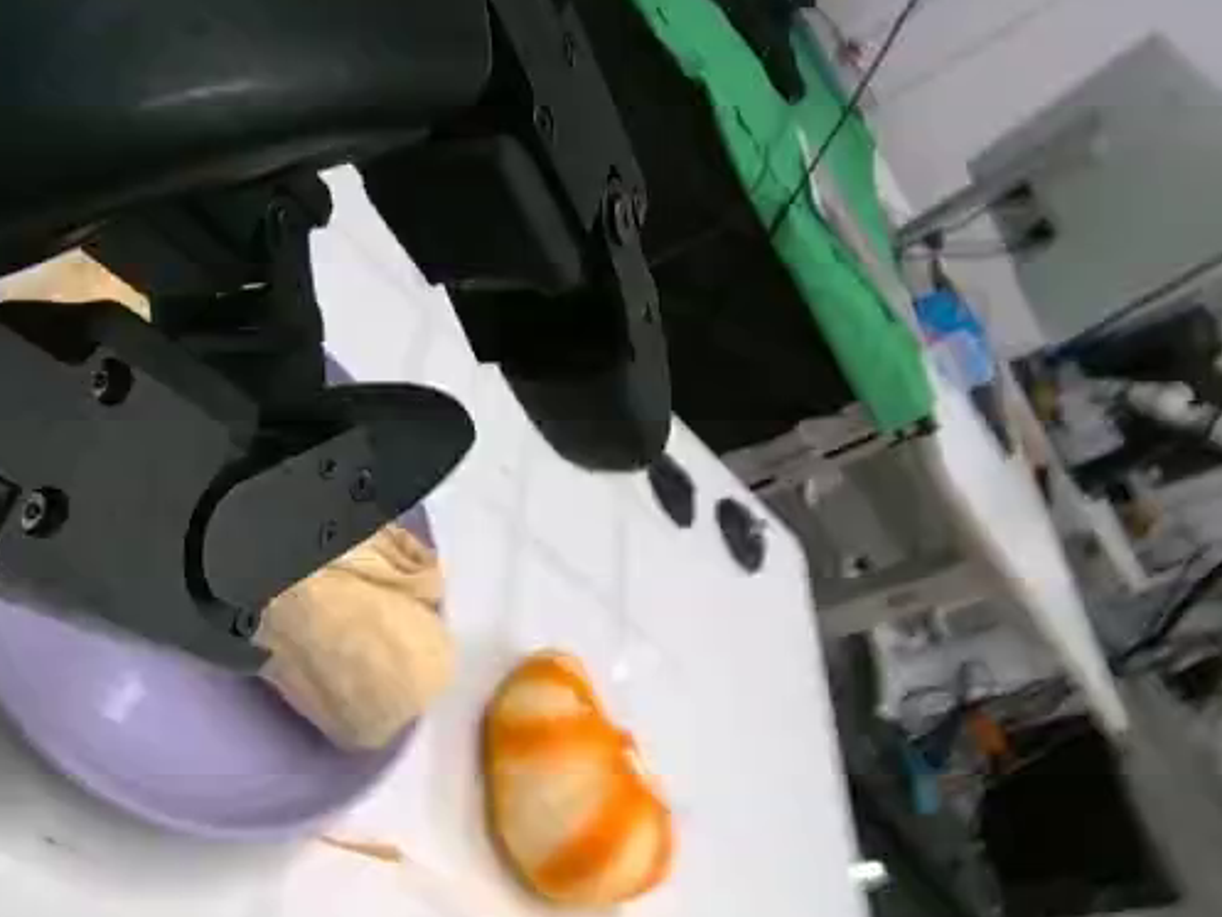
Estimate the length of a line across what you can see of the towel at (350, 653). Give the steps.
True size ≈ 6.5 cm
Opposite edges: (292, 707), (441, 570)
Size in pixels = √((441 - 292)² + (707 - 570)²) = 202 px
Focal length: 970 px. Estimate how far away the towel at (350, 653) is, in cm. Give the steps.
Depth = focal length × true size / size in pixels = 970 × 6.5 / 202 = 31.2 cm
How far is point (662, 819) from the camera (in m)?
0.390
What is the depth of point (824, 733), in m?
0.639
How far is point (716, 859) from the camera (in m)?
0.478
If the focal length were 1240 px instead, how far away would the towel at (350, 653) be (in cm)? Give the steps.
Depth = focal length × true size / size in pixels = 1240 × 6.5 / 202 = 39.9 cm
